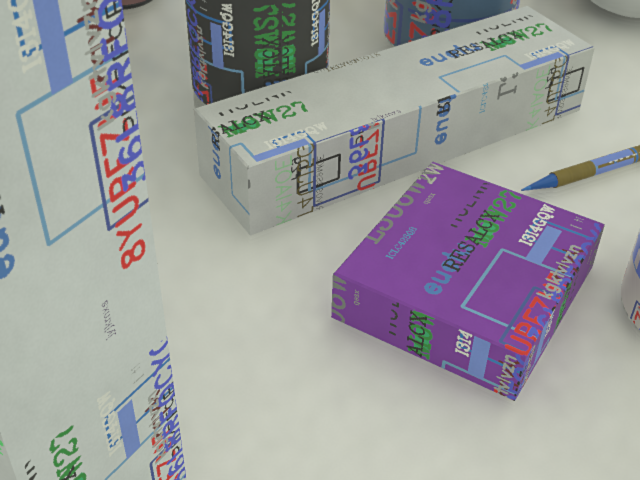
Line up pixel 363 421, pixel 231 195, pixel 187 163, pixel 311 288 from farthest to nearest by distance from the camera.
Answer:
pixel 187 163 → pixel 231 195 → pixel 311 288 → pixel 363 421

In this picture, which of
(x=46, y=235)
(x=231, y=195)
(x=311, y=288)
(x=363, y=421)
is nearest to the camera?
(x=46, y=235)

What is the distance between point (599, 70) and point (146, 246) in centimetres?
35.3

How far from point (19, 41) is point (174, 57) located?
34.6cm

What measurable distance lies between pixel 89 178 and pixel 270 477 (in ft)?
0.476

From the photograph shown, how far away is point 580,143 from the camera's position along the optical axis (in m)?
0.456

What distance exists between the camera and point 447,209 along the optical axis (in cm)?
37.6

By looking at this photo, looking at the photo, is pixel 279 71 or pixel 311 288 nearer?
pixel 311 288

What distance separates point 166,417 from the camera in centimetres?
27.5

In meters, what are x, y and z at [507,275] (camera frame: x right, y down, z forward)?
(0.071, 0.013, 0.348)

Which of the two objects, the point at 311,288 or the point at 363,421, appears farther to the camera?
the point at 311,288

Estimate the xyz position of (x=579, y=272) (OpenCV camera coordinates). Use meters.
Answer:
(0.101, 0.013, 0.359)

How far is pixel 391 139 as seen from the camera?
0.412 metres

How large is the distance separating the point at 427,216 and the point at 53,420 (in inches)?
7.47

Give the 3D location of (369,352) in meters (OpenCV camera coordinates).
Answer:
(0.019, 0.043, 0.351)

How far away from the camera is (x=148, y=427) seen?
26.8cm

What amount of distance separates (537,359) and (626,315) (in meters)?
0.049

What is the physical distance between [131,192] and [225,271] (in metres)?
0.167

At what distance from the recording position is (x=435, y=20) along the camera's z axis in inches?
19.15

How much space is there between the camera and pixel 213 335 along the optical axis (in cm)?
35.6

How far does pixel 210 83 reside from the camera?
1.435 ft

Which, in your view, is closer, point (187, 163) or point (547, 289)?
point (547, 289)

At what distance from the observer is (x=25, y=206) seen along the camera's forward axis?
190 millimetres
